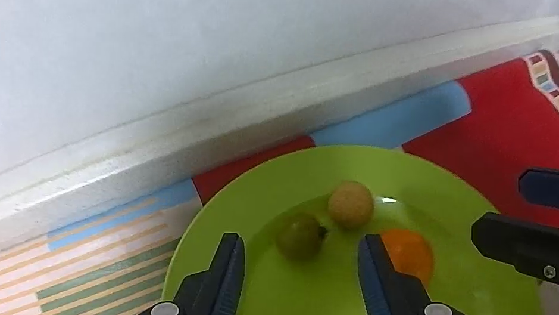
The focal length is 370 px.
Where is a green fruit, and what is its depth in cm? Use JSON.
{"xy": [300, 237], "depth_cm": 19.4}
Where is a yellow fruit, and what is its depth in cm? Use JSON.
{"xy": [350, 202], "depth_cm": 21.1}
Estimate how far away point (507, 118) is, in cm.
30.4
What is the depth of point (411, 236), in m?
0.186
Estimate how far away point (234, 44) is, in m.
0.196
